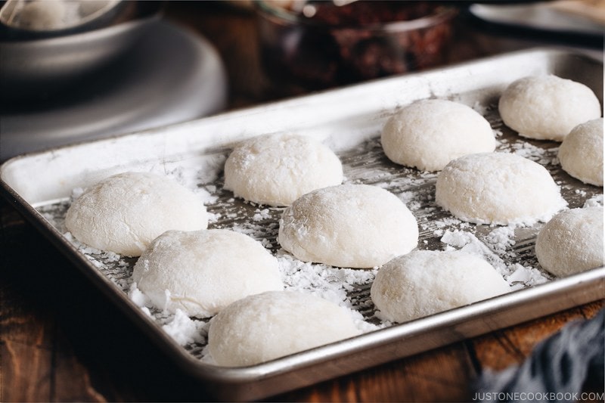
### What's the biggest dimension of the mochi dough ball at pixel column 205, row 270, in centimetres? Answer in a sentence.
Physically, the mochi dough ball at pixel column 205, row 270 is about 5.8 cm in length.

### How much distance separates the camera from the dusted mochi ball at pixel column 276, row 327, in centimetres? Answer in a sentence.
The range from the camera to the dusted mochi ball at pixel column 276, row 327 is 40.8 cm.

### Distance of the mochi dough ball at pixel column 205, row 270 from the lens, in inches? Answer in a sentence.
The distance between the lens and the mochi dough ball at pixel column 205, row 270 is 17.7 in.

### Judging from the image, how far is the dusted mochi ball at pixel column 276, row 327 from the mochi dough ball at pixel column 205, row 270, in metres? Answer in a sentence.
The Euclidean distance from the dusted mochi ball at pixel column 276, row 327 to the mochi dough ball at pixel column 205, row 270 measures 0.053 m.

